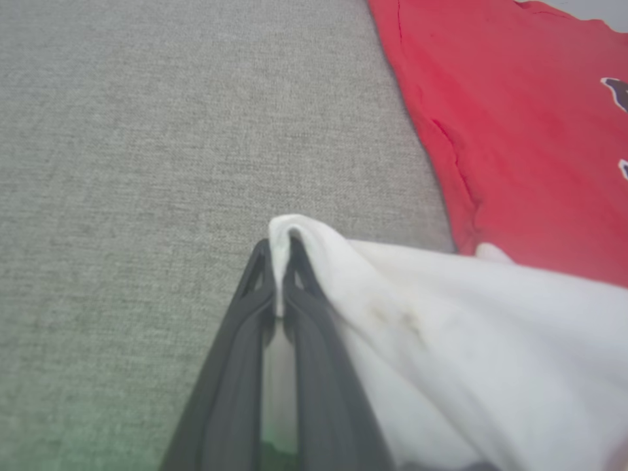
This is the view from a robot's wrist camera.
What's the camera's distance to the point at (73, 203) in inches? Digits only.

4.1

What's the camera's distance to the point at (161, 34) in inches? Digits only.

6.5

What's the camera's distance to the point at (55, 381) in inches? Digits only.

3.2

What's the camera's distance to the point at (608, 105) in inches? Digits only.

7.5

